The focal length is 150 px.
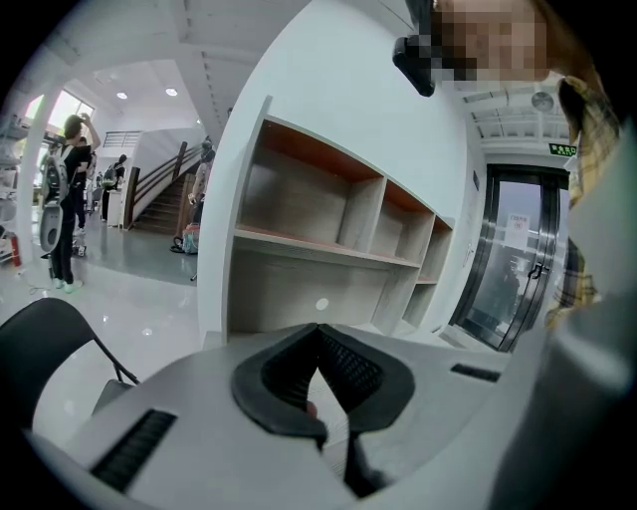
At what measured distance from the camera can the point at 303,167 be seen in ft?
1.258

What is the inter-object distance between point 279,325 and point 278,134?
0.542 meters

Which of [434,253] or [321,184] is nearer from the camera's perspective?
[321,184]

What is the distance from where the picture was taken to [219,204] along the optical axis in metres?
0.319

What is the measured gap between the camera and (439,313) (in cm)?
127.5

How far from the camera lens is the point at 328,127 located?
37.0 centimetres

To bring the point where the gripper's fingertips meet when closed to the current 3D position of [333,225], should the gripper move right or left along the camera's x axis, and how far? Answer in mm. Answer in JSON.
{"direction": "right", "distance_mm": 45}

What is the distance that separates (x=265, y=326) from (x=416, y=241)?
64.8 cm

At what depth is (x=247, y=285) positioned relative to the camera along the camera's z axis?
40.1cm

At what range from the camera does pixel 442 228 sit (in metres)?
0.634

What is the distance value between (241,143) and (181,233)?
133.37 inches

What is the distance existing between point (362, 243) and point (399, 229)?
1.093ft

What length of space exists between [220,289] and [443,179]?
1191 millimetres

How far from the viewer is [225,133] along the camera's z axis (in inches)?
10.93

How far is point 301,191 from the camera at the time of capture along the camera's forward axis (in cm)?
40.0

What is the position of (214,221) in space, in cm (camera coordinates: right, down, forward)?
(-25.3, -7.7, 32.4)

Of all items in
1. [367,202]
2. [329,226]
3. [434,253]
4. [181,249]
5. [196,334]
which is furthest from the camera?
[181,249]

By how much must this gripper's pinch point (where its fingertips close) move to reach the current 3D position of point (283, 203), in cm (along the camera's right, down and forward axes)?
(-10.0, -18.6, 27.9)

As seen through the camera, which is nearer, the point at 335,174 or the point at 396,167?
the point at 335,174

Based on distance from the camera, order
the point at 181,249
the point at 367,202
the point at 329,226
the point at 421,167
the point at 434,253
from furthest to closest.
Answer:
the point at 181,249, the point at 434,253, the point at 421,167, the point at 329,226, the point at 367,202

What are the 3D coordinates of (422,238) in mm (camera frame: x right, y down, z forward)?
(413, -55, 515)

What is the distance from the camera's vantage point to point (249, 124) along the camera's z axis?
29.1 centimetres

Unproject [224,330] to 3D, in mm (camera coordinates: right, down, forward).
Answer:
(-197, 165, 268)

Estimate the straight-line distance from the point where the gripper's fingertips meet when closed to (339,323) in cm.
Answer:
55.4

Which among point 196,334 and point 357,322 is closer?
point 357,322

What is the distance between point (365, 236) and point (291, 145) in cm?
28.6

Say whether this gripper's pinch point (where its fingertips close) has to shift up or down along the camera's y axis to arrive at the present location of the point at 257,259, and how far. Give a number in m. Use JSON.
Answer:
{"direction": "up", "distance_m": 0.035}
